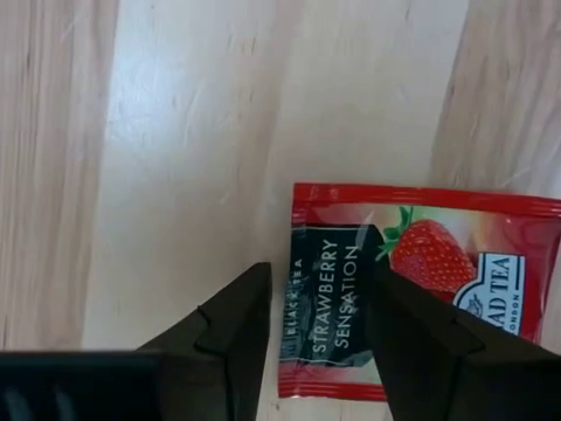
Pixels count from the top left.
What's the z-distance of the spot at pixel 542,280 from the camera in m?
In this image, the depth of the spot at pixel 542,280 is roughly 0.104 m.
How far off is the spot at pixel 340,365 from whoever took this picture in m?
The camera is separated from the spot at pixel 340,365 by 0.108 m.
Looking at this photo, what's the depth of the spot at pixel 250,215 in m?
Seen from the camera, the spot at pixel 250,215 lies at a depth of 0.106 m.
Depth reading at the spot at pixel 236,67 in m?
The spot at pixel 236,67 has a depth from the camera of 0.098 m.
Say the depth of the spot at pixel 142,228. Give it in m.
The depth of the spot at pixel 142,228 is 0.105 m.
